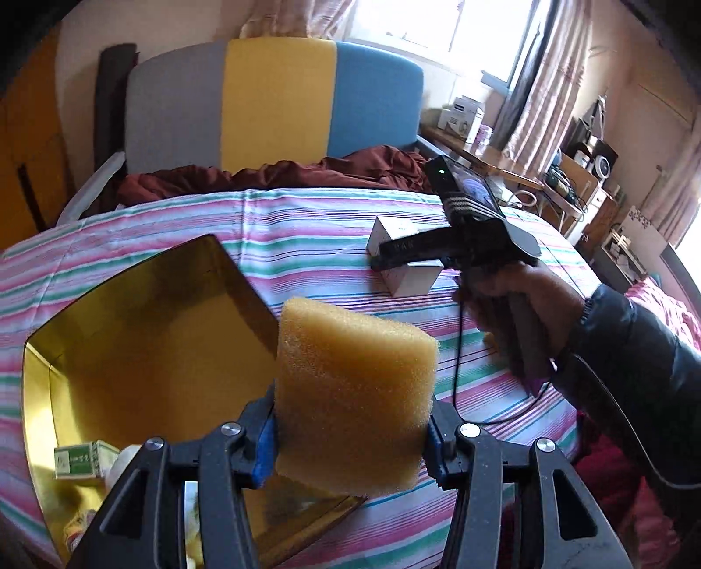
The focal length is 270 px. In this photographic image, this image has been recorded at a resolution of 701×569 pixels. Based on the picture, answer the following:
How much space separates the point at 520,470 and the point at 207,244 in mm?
307

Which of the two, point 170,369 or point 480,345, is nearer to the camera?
point 170,369

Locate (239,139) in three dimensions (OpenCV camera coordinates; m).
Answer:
(-0.368, -0.564, 0.731)

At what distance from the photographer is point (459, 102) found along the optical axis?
96.9cm

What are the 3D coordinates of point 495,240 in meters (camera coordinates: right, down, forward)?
(0.110, -0.050, 0.176)

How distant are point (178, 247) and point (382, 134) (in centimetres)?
92.7

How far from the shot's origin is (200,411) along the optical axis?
7.61 inches

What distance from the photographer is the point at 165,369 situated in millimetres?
207

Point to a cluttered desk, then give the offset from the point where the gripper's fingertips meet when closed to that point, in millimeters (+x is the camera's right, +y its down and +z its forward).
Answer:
[504,162], offset (780, -759, 913)

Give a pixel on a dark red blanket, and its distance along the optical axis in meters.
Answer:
(307, 171), 0.454 meters

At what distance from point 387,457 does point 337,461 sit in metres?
0.018

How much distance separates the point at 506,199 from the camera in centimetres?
102.1

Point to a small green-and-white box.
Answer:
(79, 460)

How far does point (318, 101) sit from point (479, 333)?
889mm

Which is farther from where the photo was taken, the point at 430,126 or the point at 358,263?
the point at 430,126

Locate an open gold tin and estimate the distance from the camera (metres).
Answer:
(132, 307), 0.231 metres

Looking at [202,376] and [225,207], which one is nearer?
[202,376]

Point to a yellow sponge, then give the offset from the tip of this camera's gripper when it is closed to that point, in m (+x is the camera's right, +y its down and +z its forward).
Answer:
(355, 377), offset (0.002, -0.012, -0.045)

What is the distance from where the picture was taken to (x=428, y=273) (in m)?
0.305

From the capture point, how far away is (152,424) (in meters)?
0.172

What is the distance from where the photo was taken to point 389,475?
0.290 feet

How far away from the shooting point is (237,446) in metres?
0.072
